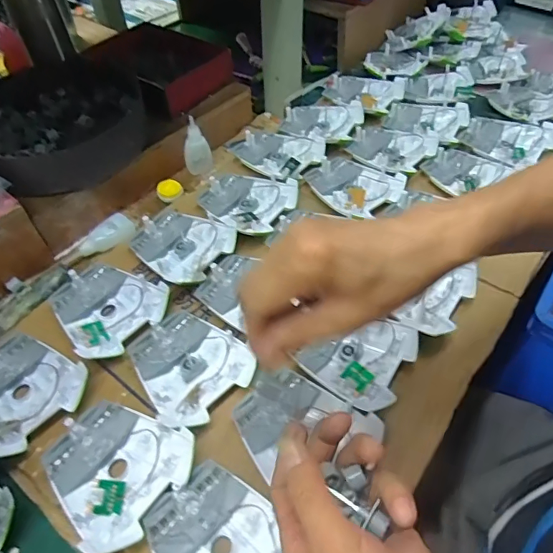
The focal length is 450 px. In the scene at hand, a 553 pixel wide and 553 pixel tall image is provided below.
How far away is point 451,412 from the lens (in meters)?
0.40

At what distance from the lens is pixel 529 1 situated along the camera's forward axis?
0.93 m

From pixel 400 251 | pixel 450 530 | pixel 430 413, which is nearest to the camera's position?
pixel 400 251

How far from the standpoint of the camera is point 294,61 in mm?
634

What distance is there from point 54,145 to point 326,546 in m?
0.51

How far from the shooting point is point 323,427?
1.005ft

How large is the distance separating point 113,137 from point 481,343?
0.45 meters

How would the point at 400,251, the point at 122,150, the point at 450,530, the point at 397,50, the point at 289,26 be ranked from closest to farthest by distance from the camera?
the point at 400,251, the point at 450,530, the point at 122,150, the point at 289,26, the point at 397,50

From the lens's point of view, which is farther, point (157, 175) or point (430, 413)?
point (157, 175)

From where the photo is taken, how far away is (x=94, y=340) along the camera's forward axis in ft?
1.42

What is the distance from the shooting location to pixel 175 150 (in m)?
0.60

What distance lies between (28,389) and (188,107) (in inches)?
15.69

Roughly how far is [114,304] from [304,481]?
0.29m

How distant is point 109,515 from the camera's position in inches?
13.31

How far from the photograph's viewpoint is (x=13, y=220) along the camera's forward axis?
45.5 centimetres

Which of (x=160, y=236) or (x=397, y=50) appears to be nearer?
(x=160, y=236)

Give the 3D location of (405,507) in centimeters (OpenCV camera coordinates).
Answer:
(7.3, 13.1, 25.6)

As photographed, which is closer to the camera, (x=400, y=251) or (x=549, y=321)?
(x=400, y=251)

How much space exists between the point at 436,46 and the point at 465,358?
60.7 centimetres

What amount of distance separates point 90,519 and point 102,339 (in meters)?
0.16

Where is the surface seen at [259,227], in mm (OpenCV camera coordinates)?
(-19, -56, 519)

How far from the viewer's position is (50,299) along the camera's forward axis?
463 millimetres

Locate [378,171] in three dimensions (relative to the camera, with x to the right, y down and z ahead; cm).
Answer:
(13.0, -13.3, 57.3)
